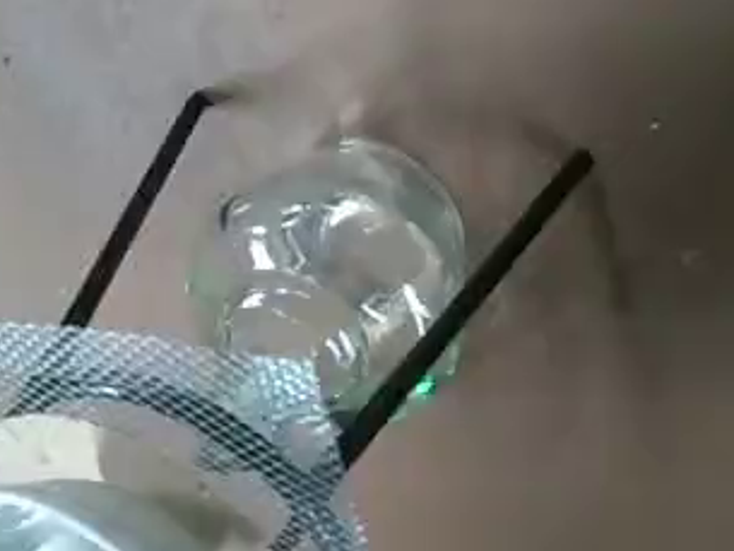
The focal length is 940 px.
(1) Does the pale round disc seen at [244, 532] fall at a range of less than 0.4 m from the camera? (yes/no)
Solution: Yes.
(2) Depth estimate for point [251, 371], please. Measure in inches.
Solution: Somewhere near 6.5 in.
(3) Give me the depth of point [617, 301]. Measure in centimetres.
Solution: 26.7 cm from the camera.
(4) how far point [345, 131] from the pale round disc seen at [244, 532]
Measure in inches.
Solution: About 5.0 in, straight-line.
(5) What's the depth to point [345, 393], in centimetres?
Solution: Around 24.0 cm.
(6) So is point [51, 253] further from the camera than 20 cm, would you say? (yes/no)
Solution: Yes.
